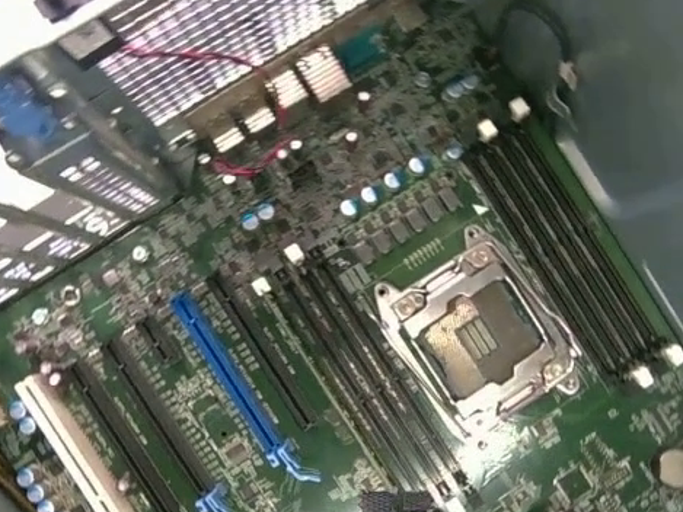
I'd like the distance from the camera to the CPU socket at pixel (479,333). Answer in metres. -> About 0.295 m.
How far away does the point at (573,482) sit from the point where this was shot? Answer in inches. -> 11.3 in or so.
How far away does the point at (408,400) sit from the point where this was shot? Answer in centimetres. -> About 28.6 cm.
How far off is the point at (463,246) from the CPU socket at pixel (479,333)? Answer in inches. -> Just about 1.8 in.
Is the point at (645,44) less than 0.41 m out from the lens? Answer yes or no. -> Yes.
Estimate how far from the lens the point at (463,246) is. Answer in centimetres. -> Close to 30.0 cm.
